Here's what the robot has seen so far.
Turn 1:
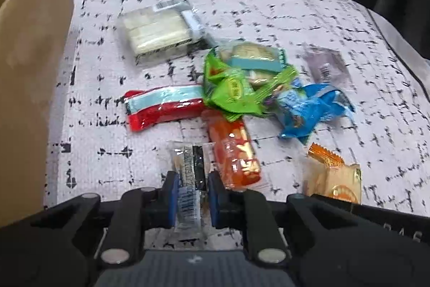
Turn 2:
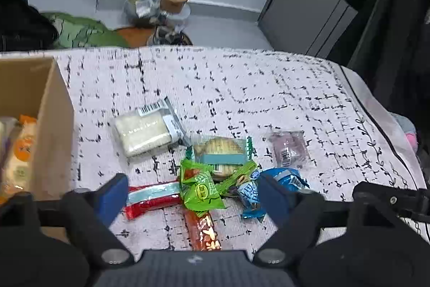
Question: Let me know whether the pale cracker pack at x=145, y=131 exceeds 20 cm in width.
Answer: no

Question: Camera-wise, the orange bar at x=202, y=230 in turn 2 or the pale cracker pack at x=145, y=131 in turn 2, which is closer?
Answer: The orange bar.

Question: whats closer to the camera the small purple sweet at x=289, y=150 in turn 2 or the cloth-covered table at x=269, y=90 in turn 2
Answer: The closer one is the small purple sweet.

